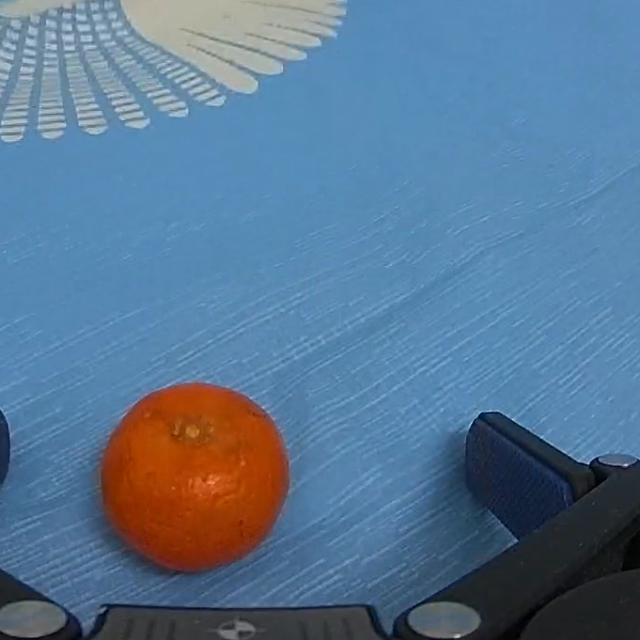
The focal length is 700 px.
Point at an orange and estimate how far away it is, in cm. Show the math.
Position in the image: (195, 459)
Endpoints: (116, 429), (273, 524)
Size in the image = sqrt((273 - 116)**2 + (524 - 429)**2) = 184 px
Real size ~ 3.4 cm
Distance = focal length * real size / size in the image = 700 * 3.4 / 184 = 12.9 cm
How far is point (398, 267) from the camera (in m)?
0.186
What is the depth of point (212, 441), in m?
0.120
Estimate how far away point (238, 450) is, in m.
0.120
